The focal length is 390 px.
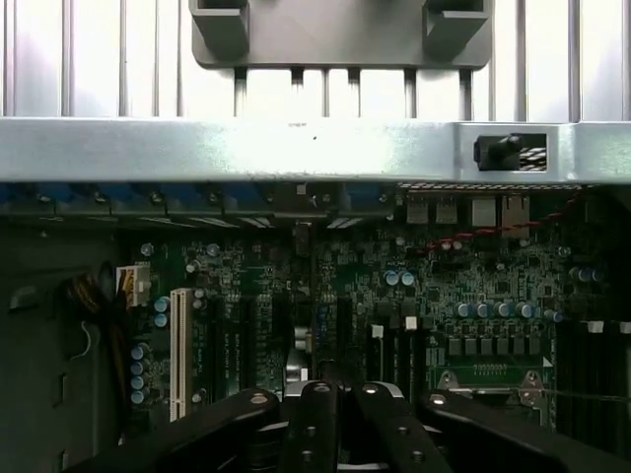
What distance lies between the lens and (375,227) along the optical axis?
251mm

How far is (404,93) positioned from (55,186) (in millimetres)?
228

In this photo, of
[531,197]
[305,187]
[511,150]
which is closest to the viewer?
[511,150]

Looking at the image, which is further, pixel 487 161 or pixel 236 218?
pixel 236 218

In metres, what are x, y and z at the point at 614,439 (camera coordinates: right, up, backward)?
(0.196, -0.129, -0.251)

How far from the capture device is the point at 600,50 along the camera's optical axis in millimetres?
278

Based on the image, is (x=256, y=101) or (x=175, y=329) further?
(x=256, y=101)

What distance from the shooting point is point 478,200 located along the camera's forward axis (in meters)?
0.225

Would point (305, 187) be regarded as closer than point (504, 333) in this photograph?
Yes

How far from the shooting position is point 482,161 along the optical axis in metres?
0.101

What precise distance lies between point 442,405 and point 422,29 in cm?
26.1

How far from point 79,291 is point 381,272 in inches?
6.64

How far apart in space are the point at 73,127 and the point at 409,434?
0.362 feet

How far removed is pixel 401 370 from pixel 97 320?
177 mm

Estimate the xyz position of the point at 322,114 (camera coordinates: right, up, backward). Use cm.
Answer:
(0.6, 8.9, -27.2)

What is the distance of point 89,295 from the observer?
18.1 centimetres

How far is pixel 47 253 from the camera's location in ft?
0.581

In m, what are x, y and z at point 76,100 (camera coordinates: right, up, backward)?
(-0.166, 0.099, -0.268)

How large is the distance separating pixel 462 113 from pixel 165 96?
0.691 feet

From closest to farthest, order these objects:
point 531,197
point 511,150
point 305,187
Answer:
point 511,150 < point 305,187 < point 531,197

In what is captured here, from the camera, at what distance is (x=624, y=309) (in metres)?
0.251

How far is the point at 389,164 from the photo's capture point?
0.100m

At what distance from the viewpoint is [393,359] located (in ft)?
0.809
